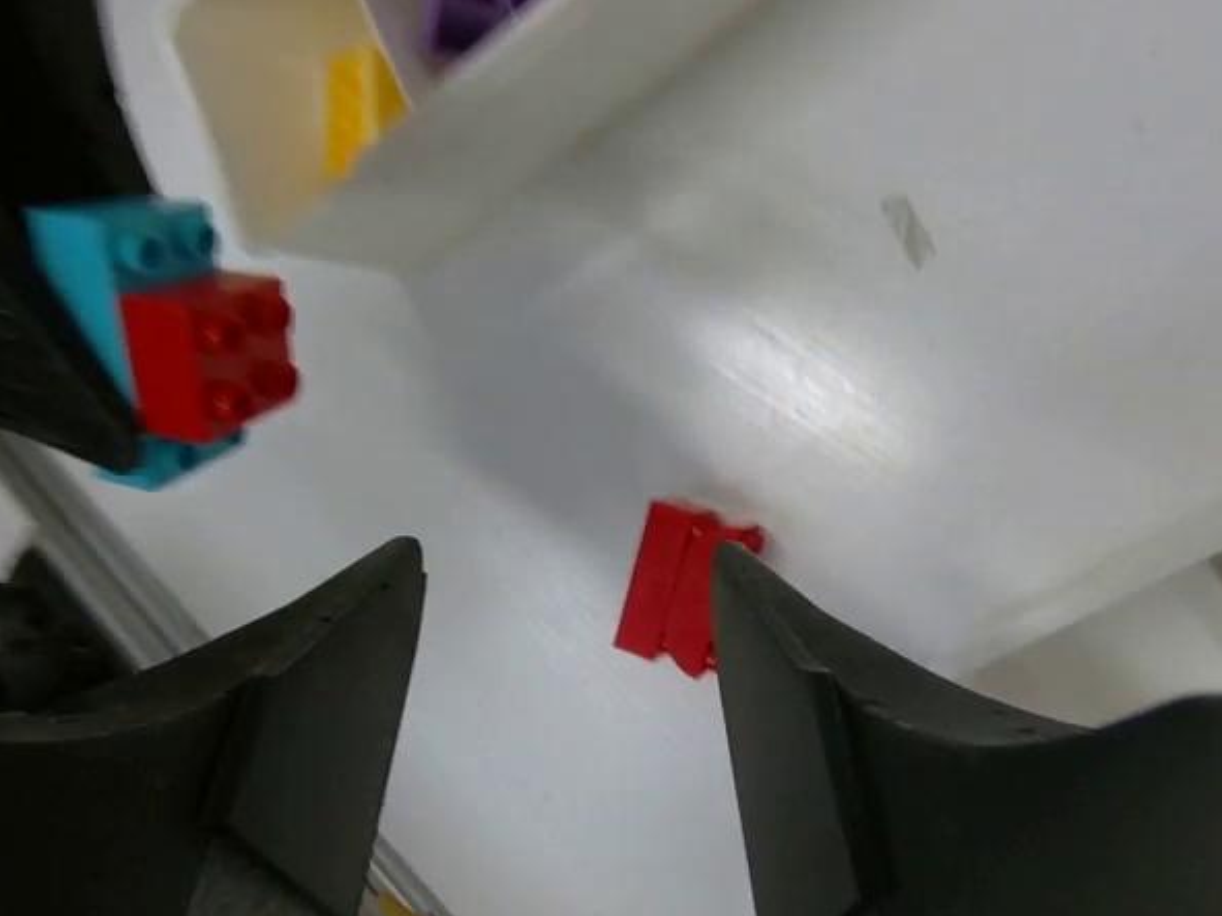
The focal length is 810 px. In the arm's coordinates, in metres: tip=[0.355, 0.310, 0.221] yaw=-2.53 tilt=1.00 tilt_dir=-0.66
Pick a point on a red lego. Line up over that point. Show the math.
Red lego: at (207, 340)
Going straight down, the gripper lands at: (795, 526)
Offset right in the picture ≈ -0.077 m
Offset up in the picture ≈ 0.044 m
Picture right, in the arm's axes = (cos(yaw), sin(yaw)) = (cos(-2.53), sin(-2.53)) = (-0.819, -0.574)
Picture up, in the arm's axes = (-sin(yaw), cos(yaw)) = (0.574, -0.819)
Move = offset right × picture right + offset up × picture up = -0.077 × (-0.819, -0.574) + 0.044 × (0.574, -0.819) = (0.088, 0.008) m
New position = tip + move = (0.355, 0.310) + (0.088, 0.008) = (0.443, 0.318) m
Distance to move = √(0.088² + 0.008²) = 0.088 m
Lined up before the move (within 0.02 m)? 0.088 ≥ 0.02, so no
